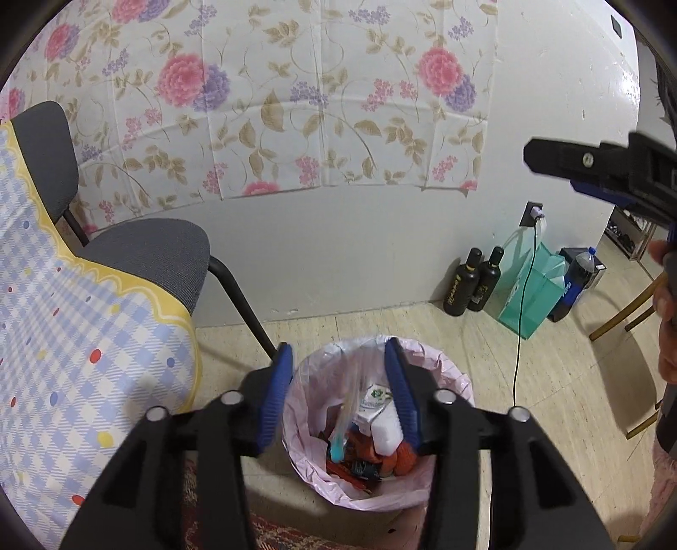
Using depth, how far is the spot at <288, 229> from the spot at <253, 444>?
Close to 54.5 cm.
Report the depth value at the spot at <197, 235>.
Its depth is about 28.9 cm.
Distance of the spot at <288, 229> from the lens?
It's about 57.3 cm away.
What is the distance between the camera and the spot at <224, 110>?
36.7 cm or so.
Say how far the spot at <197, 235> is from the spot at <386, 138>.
Roughly 39.9 cm.
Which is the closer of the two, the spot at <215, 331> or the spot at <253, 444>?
the spot at <253, 444>
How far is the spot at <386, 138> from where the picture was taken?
46.1 cm.
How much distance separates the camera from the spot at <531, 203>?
The camera is 61.1 cm from the spot at <531, 203>.
